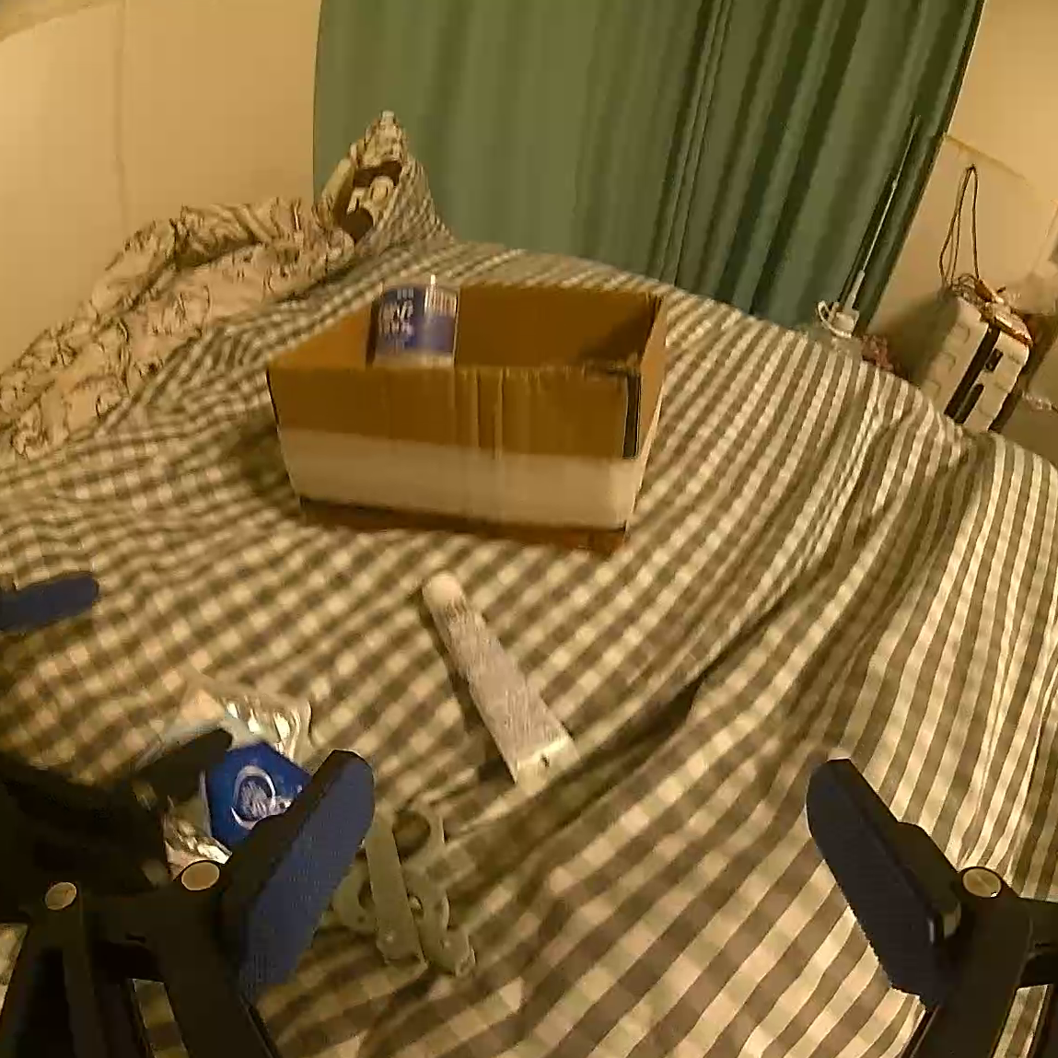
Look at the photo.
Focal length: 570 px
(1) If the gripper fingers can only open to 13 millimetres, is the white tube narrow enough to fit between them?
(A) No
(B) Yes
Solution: (A)
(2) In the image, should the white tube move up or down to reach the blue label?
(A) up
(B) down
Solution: (A)
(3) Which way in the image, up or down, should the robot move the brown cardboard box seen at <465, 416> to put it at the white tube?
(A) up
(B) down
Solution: (B)
